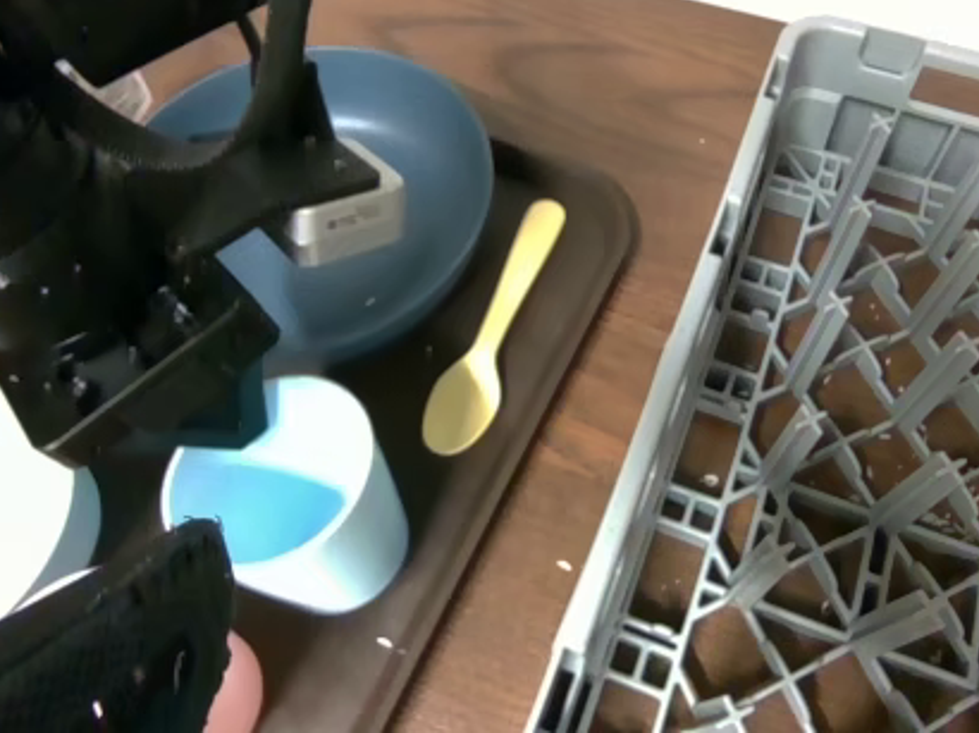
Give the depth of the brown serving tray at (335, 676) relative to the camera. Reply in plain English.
Maybe 0.325m.
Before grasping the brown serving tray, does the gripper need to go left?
Yep.
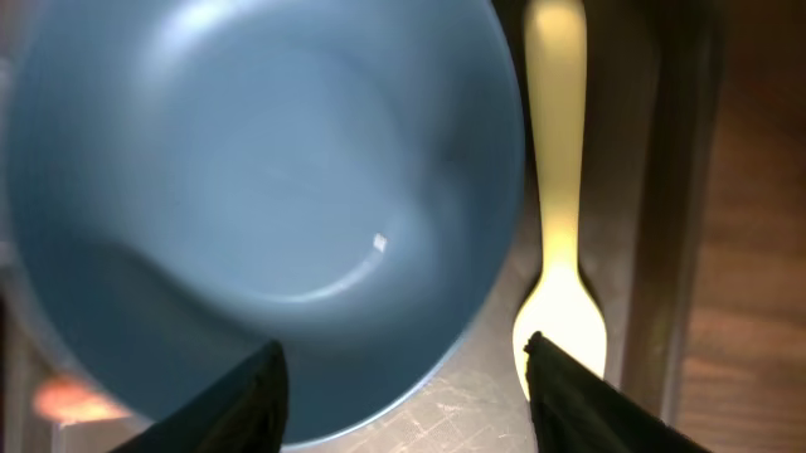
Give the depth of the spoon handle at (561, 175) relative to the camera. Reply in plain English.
Maybe 0.153m.
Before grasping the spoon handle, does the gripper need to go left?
Nope.
